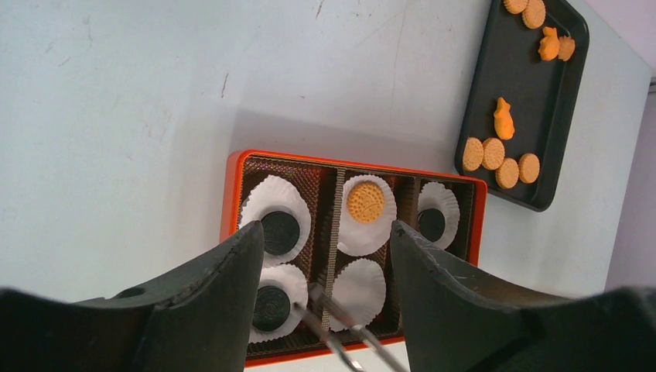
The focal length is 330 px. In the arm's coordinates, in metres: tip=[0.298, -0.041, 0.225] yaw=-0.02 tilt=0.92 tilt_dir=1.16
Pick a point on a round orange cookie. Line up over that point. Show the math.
Round orange cookie: at (365, 201)
Going straight down, the gripper lands at: (233, 195)
Error right in the picture ≈ 0.151 m
Error up in the picture ≈ -0.012 m
Picture right, in the arm's axes = (cos(yaw), sin(yaw)) = (cos(-0.02), sin(-0.02)) = (1.000, -0.020)
Picture up, in the arm's axes = (-sin(yaw), cos(yaw)) = (0.020, 1.000)
Move = error right × picture right + error up × picture up = 0.151 × (1.000, -0.020) + (-0.012) × (0.020, 1.000) = (0.151, -0.015) m
Goal = tip + move = (0.298, -0.041) + (0.151, -0.015) = (0.449, -0.056) m
Distance to move = √(0.151² + (-0.015)²) = 0.152 m
Lined up before moving (within 0.02 m)? 0.152 ≥ 0.02, so no
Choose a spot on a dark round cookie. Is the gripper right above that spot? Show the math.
Dark round cookie: at (271, 301)
Going straight down, the gripper lands at: (233, 195)
Error right in the picture ≈ 0.036 m
Error up in the picture ≈ -0.113 m
Picture right, in the arm's axes = (cos(yaw), sin(yaw)) = (cos(-0.02), sin(-0.02)) = (1.000, -0.020)
Picture up, in the arm's axes = (-sin(yaw), cos(yaw)) = (0.020, 1.000)
Move = error right × picture right + error up × picture up = 0.036 × (1.000, -0.020) + (-0.113) × (0.020, 1.000) = (0.034, -0.114) m
Goal = tip + move = (0.298, -0.041) + (0.034, -0.114) = (0.332, -0.155) m
Distance to move = √(0.034² + (-0.114)²) = 0.119 m
Lined up (within 0.02 m)? 0.119 ≥ 0.02, so no
